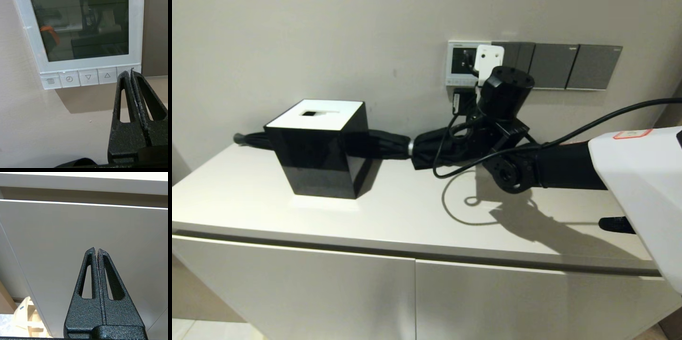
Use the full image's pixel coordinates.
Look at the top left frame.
Which is nearer to the camera, would you say: the buttons seen at 90,77 or point 50,95?
1. point 50,95
2. the buttons seen at 90,77
Answer: 2. the buttons seen at 90,77
Which is nearer to the camera, would you say: point 56,35 or point 21,102?
1. point 21,102
2. point 56,35
Answer: 2. point 56,35
What is the distance between the camera and the wall control panel seen at 40,51?
1. 60 mm
2. 227 mm
3. 117 mm
4. 31 mm
Answer: 3. 117 mm
does point 46,38 sit further than 50 mm away from the lens
1. No
2. Yes
Answer: 2. Yes
Length of the straight line joining the wall control panel seen at 40,51 and the buttons seen at 90,77?
1. 81 mm
2. 42 mm
Answer: 2. 42 mm
what is distance of point 117,42 to the camera
1. 157 mm
2. 109 mm
Answer: 2. 109 mm
